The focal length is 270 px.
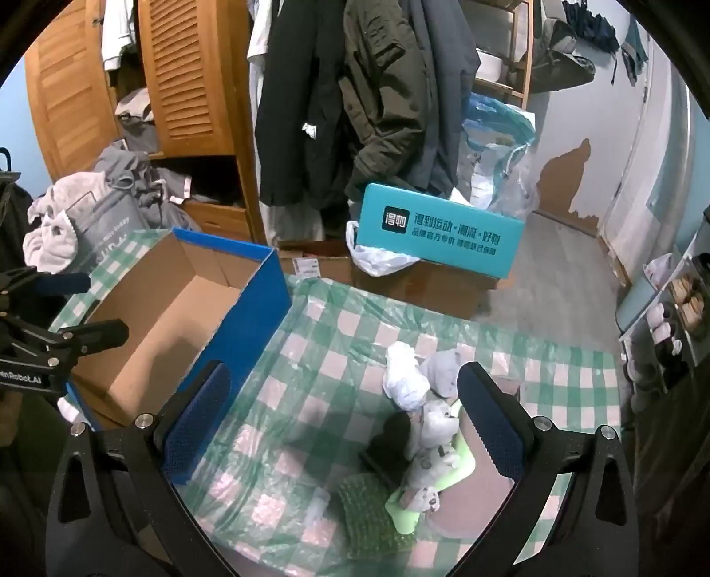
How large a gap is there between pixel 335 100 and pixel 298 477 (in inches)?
26.45

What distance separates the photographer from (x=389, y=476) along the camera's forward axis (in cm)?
23.3

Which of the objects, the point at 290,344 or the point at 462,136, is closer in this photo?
the point at 290,344

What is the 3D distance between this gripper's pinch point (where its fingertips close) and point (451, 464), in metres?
0.210

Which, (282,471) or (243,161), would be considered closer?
(282,471)

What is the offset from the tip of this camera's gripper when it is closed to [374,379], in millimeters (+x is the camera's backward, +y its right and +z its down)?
(-215, 39, 84)

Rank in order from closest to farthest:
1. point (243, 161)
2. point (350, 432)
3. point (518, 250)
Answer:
point (350, 432), point (243, 161), point (518, 250)

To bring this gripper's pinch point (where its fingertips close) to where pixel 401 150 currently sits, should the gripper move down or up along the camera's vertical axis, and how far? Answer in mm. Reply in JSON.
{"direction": "up", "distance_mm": 299}

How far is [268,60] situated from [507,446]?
28.32 inches

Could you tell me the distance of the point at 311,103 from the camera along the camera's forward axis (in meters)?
0.524

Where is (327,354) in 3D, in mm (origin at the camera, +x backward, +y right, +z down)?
(-360, -22, 91)

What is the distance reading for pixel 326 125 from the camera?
1.736 feet

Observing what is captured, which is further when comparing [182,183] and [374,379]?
[182,183]

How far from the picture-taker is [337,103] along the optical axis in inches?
19.80

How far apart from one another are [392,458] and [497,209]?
1.686 feet

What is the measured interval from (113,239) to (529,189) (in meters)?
1.053

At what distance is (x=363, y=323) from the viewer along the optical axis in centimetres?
39.3

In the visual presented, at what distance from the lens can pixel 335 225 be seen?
0.962 meters

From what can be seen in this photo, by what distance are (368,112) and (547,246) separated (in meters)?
1.176

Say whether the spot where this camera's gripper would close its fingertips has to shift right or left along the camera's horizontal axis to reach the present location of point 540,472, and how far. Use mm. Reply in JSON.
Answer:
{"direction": "right", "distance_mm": 48}

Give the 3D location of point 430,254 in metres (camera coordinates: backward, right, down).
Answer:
(-0.553, 0.181, -0.068)

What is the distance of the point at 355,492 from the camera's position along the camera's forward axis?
23.8 cm

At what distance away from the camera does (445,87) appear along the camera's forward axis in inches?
14.81

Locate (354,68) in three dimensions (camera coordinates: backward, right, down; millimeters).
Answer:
(-473, 24, -493)

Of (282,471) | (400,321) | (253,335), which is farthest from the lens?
(400,321)

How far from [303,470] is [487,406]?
0.267 m

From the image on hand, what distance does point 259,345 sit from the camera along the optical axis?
345mm
